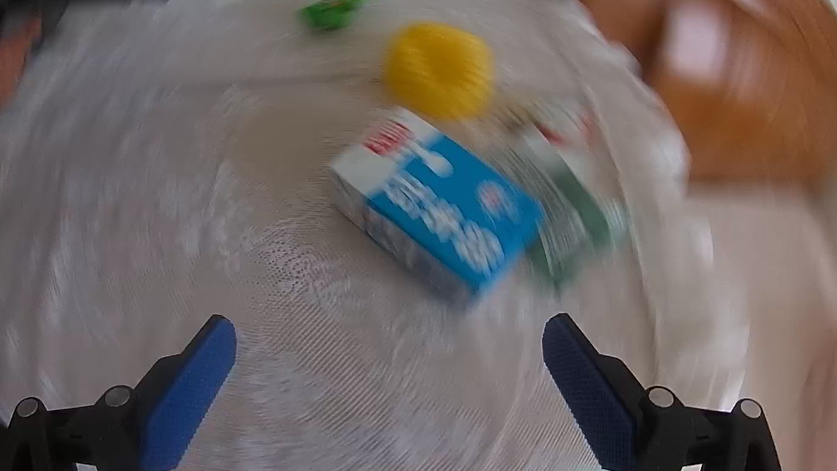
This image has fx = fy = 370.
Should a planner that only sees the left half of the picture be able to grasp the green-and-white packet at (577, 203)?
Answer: no
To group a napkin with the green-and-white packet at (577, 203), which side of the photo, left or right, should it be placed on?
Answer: right
